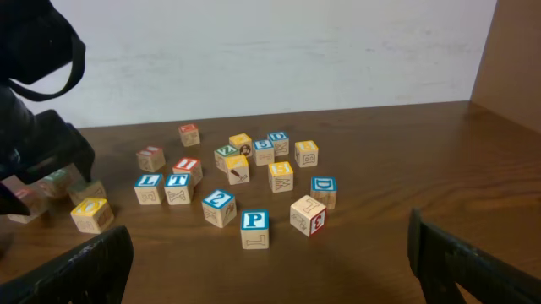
Carrying the red-faced cube seen at (188, 165) to the yellow-faced cube seen at (93, 216) means a horizontal move to the left in the frame.
the on-screen vertical direction for getting the red-faced cube seen at (188, 165) to the yellow-faced cube seen at (93, 216) is down
